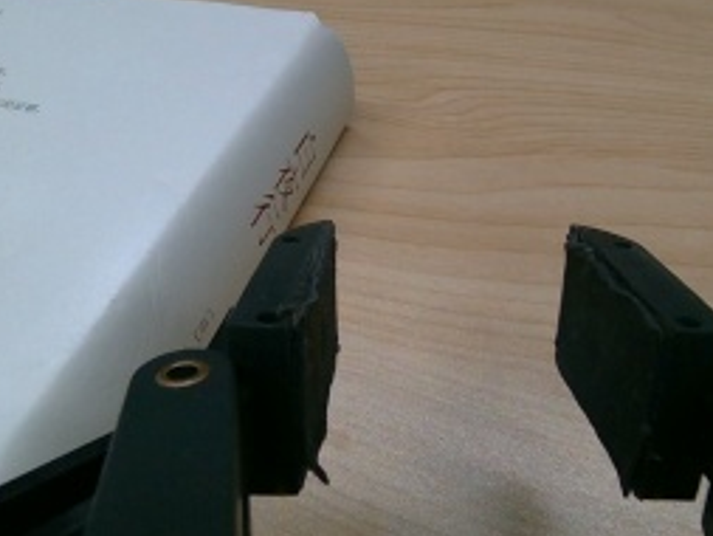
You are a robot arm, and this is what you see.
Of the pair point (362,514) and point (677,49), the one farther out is point (677,49).
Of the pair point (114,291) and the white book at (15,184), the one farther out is the white book at (15,184).
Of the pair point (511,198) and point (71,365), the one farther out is point (511,198).
